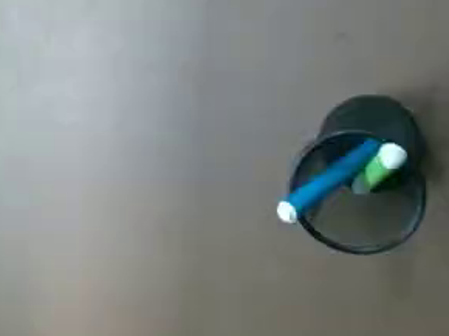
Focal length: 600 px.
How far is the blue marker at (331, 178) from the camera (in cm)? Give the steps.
Real size ~ 7.8 cm
Opposite edges: (281, 217), (378, 142)
Size in pixels = sqrt((378 - 281)**2 + (217 - 142)**2) = 123 px
Distance = focal length * real size / size in pixels = 600 * 7.8 / 123 = 38.0 cm
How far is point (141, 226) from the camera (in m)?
0.570
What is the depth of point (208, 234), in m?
0.552
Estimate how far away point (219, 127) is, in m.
0.510
